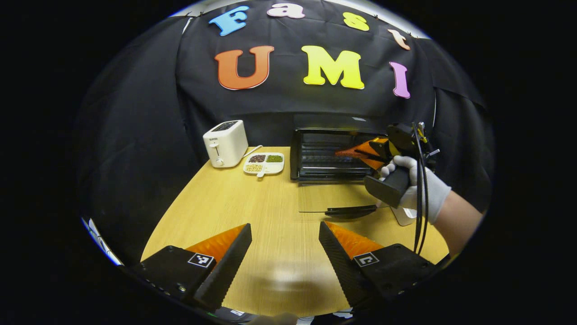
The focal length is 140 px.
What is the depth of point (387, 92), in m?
0.558
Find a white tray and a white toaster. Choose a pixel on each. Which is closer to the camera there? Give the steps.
White tray: pixel (271, 167), depth ≈ 50.8 cm
White toaster: pixel (225, 138), depth ≈ 45.6 cm
Depths: 45.6 < 50.8
Answer: white toaster
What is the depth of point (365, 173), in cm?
42.9
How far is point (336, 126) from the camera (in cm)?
37.6
